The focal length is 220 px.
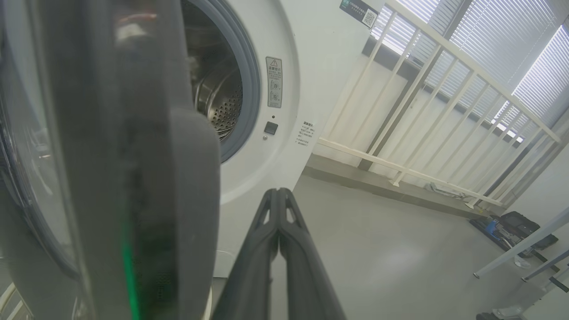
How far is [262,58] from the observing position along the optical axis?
36.7 centimetres

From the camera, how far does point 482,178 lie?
1.784m

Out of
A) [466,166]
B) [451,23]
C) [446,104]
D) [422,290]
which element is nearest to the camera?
[422,290]

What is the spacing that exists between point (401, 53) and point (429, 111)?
45.2 centimetres

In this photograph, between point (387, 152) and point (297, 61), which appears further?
point (387, 152)

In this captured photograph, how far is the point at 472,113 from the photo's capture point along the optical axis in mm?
1483

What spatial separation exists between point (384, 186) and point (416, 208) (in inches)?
13.89

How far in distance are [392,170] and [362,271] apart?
3.843ft

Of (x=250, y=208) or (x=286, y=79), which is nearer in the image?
(x=286, y=79)

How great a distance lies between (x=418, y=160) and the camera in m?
1.675

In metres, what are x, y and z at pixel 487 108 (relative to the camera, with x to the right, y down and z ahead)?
(1.372, -0.429, 1.454)

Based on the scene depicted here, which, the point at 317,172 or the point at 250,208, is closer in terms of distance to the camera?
the point at 250,208

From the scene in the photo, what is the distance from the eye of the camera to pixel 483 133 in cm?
155.9

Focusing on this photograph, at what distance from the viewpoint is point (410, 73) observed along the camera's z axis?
4.541 feet

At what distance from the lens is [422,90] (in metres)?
1.421

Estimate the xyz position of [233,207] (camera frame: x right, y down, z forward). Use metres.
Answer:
(-0.117, 0.081, 0.487)

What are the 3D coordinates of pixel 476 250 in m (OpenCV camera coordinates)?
(1.365, 0.569, 1.538)

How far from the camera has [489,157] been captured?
5.485ft

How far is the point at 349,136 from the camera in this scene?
1571 mm

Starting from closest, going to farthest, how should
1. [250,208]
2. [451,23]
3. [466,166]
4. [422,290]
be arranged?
[250,208] → [422,290] → [451,23] → [466,166]

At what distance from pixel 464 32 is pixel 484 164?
3.335ft

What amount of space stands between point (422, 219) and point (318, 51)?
5.514ft

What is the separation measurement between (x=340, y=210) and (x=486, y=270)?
0.929m
